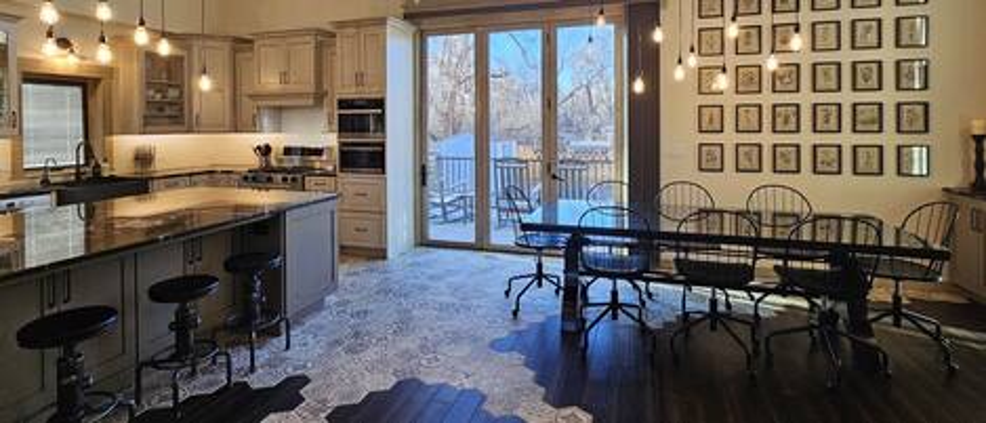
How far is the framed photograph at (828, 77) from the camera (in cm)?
601.2
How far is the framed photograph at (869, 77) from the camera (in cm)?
589.1
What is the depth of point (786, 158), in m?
6.230
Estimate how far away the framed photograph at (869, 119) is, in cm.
593.8
